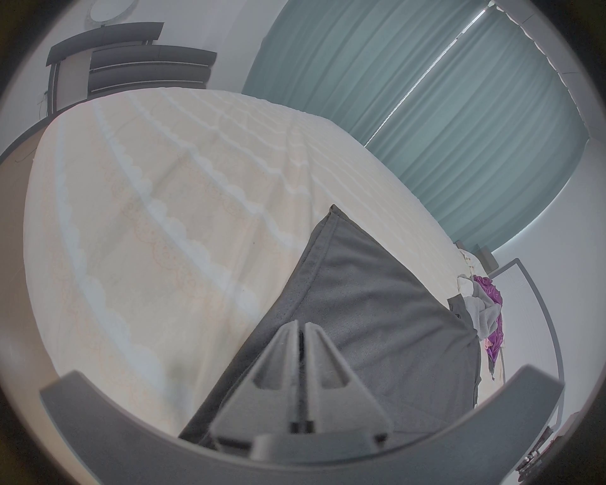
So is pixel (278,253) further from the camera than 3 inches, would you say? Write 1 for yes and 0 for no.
1
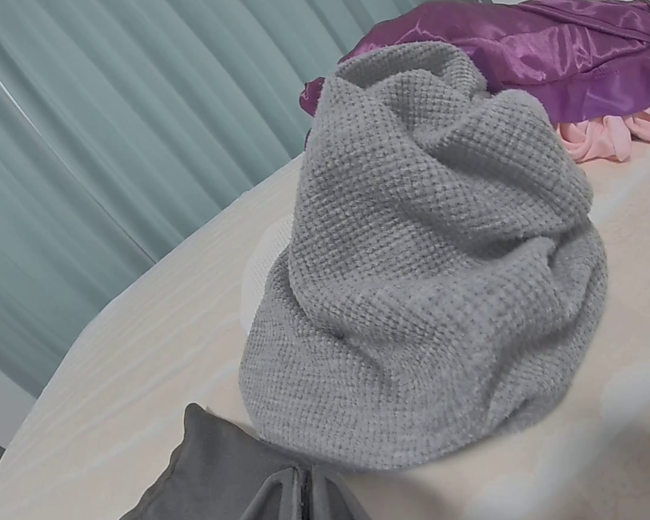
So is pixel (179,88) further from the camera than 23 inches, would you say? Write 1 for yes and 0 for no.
1
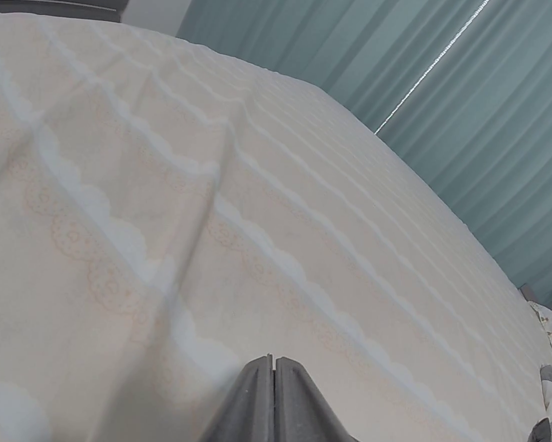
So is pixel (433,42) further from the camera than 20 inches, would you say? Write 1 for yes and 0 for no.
1
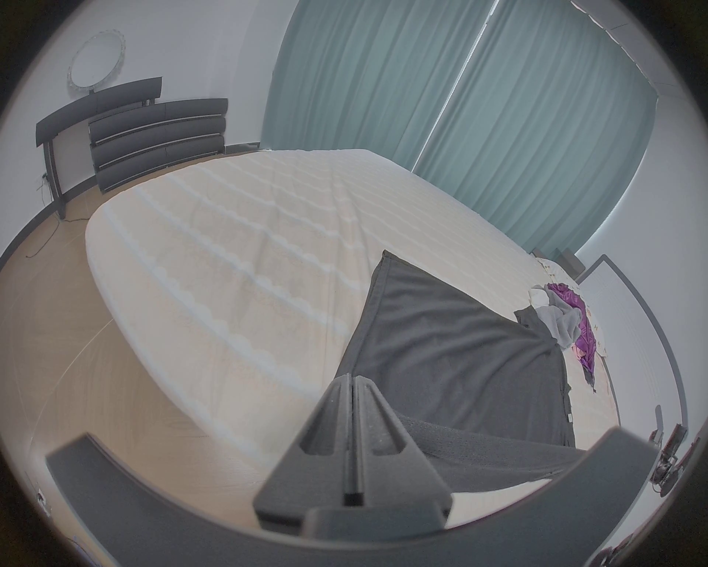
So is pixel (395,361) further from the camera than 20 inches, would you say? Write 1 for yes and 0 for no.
0
